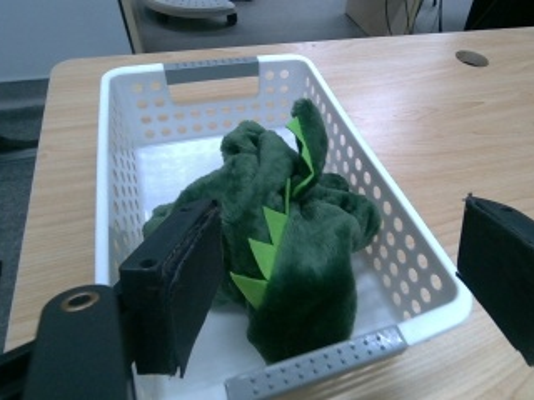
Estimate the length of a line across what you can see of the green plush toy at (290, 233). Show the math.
Real span ≈ 10.0 cm
Opposite edges: (224, 164), (356, 301)
Span in pixels = √((356 - 224)² + (301 - 164)²) = 190 px
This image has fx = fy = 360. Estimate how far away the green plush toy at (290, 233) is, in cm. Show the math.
Depth = focal length × real span / span in pixels = 360 × 10.0 / 190 = 18.9 cm
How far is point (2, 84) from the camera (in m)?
1.224
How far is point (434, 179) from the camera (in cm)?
34.8
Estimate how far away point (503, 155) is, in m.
0.384
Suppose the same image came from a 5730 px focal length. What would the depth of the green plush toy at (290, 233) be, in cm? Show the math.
Depth = focal length × real span / span in pixels = 5730 × 10.0 / 190 = 301.6 cm
